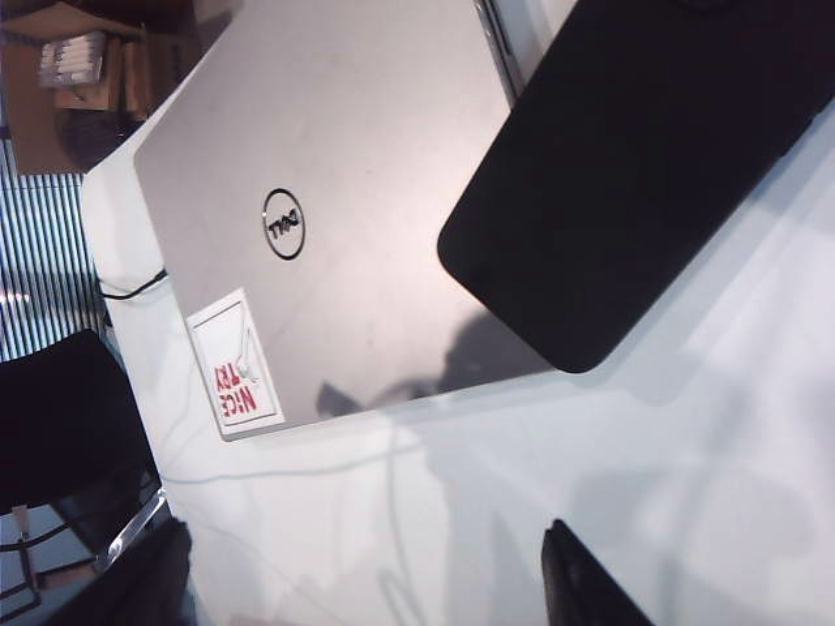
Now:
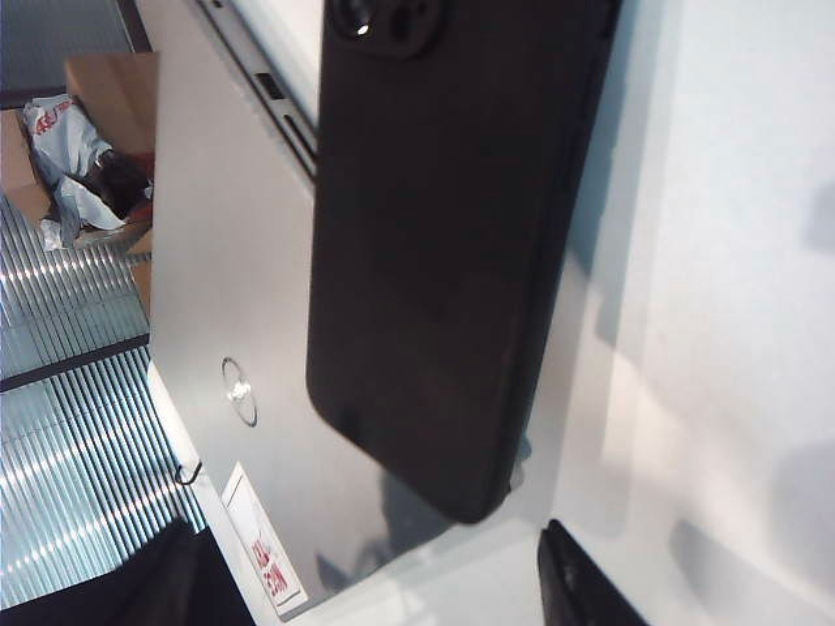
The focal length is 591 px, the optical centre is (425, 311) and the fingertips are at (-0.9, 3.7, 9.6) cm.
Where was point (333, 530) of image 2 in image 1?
[363, 365]
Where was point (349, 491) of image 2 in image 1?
[406, 335]
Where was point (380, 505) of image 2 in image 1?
[444, 350]
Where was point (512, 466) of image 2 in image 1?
[624, 337]
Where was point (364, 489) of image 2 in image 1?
[430, 336]
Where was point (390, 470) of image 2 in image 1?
[506, 321]
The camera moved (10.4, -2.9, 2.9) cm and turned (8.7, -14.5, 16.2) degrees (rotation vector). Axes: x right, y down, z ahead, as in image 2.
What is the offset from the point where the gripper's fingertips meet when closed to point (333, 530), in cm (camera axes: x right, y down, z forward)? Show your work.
Match in image 1: (363, 365)
Lens distortion: small
With the camera's turn undone = (363, 365) rotated by (-8.7, 14.5, -16.2) degrees = (543, 452)
Parallax in x = 543 - 333 = 210 px
Pixels from centre = 543 - 425 = 118 px
Depth = (focal length * move right - pixels from centre * move ahead) / parallax = (591 * 10.4 - 118 * 2.9) / 210 = (6146.4 - 342.2) / 210 = 5804.2 / 210 = 27.6 cm
Right of the camera = (x - centre x) * depth / focal length = (333 - 425) * 27.6 / 591 = -4.3 cm
Down from the camera = (y - centre y) * depth / focal length = (530 - 311) * 27.6 / 591 = 10.2 cm
From the fingertips = (right, down, depth) - fingertips = (-4.3, 10.2, 27.6) - (-0.9, 3.7, 9.6) = (-3.4, 6.5, 18.0) cm
Between the fingers? no
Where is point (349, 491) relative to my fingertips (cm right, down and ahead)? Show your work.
Match in image 1: (406, 335)
Lens distortion: small
With the camera's turn undone = (406, 335) rotated by (-8.7, 14.5, -16.2) degrees = (578, 410)
Parallax in x = 578 - 349 = 229 px
Pixels from centre = 578 - 425 = 153 px
Depth = (focal length * move right - pixels from centre * move ahead) / parallax = (591 * 10.4 - 153 * 2.9) / 229 = (6146.4 - 443.7) / 229 = 5702.7 / 229 = 24.9 cm
Right of the camera = (x - centre x) * depth / focal length = (349 - 425) * 24.9 / 591 = -3.2 cm
Down from the camera = (y - centre y) * depth / focal length = (491 - 311) * 24.9 / 591 = 7.6 cm
From the fingertips = (right, down, depth) - fingertips = (-3.2, 7.6, 24.9) - (-0.9, 3.7, 9.6) = (-2.3, 3.9, 15.3) cm
Between the fingers? no
